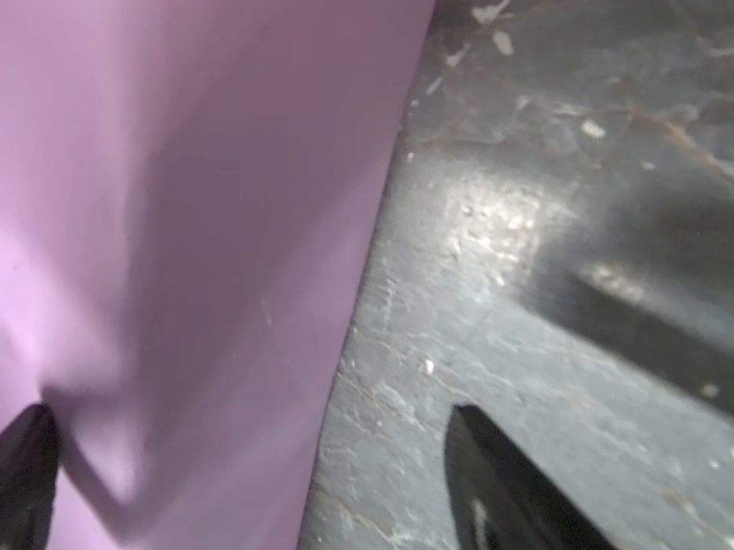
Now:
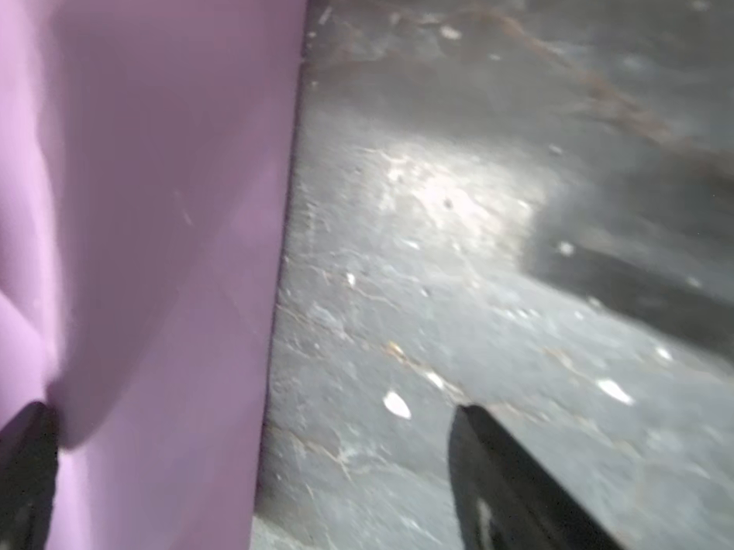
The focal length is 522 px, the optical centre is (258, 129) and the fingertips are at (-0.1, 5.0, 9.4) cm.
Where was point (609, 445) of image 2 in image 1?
out of view
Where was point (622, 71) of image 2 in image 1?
out of view
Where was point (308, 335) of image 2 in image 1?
[370, 411]
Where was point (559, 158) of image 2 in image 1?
[718, 291]
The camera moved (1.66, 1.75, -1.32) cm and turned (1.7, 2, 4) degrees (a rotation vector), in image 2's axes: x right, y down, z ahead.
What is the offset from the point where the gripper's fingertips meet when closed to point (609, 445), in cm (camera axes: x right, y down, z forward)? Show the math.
Match in image 1: out of view, so can't triangulate
Estimated depth: about 11.5 cm
Right of the camera: about 7.8 cm
Down from the camera: about 6.6 cm
Offset = (right, down, depth) - fingertips = (7.8, 6.6, 11.5) - (-0.1, 5.0, 9.4) = (7.9, 1.6, 2.1) cm
Is that point where the fingertips would close? no
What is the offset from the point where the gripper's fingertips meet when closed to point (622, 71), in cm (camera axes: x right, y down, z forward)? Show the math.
Match in image 1: out of view, so can't triangulate
Estimated depth: about 9.3 cm
Right of the camera = (x - centre x) * depth / focal length = (622 - 258) * 9.3 / 522 = 6.5 cm
Down from the camera = (y - centre y) * depth / focal length = (71 - 129) * 9.3 / 522 = -1.0 cm
Offset = (right, down, depth) - fingertips = (6.5, -1.0, 9.3) - (-0.1, 5.0, 9.4) = (6.6, -6.0, -0.1) cm
Is that point where the fingertips would close? no
